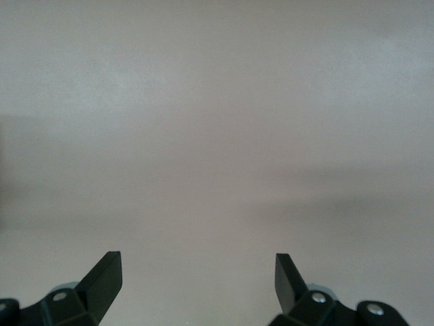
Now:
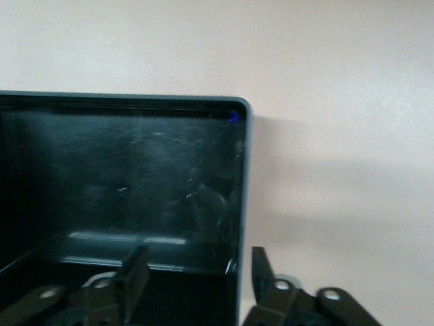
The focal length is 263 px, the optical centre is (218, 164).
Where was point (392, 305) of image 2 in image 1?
[374, 174]
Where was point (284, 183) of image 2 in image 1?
[294, 109]
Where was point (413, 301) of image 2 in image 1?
[386, 169]
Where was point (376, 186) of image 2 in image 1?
[350, 101]
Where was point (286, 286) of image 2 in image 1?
on the gripper
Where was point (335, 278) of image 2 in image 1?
[337, 164]
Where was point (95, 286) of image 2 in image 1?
on the gripper
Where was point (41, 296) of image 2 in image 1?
on the gripper
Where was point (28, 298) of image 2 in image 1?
on the gripper
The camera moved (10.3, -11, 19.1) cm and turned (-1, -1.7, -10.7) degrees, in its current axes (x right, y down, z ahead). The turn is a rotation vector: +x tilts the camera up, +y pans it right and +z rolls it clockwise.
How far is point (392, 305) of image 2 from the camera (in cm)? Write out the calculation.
In image 1: (374, 174)
Lens distortion: small
Corrected for the turn = (374, 174) rotated by (1, 1.7, 10.7) degrees = (380, 200)
Parallax in y = 200 - 305 = -105 px
Pixels from centre = 200 - 164 = 36 px
Depth = (focal length * move down - pixels from centre * move ahead) / parallax = (263 * (-11) - 36 * 19.1) / (-105) = (-2893 - 687.6) / (-105) = -3580.6 / (-105) = 34.1 cm
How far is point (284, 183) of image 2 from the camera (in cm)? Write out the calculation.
In image 1: (294, 109)
Lens distortion: small
Corrected for the turn = (294, 109) rotated by (1, 1.7, 10.7) degrees = (312, 120)
Parallax in y = 120 - 183 = -63 px
Pixels from centre = 120 - 164 = -44 px
Depth = (focal length * move down - pixels from centre * move ahead) / parallax = (263 * (-11) - (-44) * 19.1) / (-63) = (-2893 - (-840.4)) / (-63) = -2052.6 / (-63) = 32.6 cm
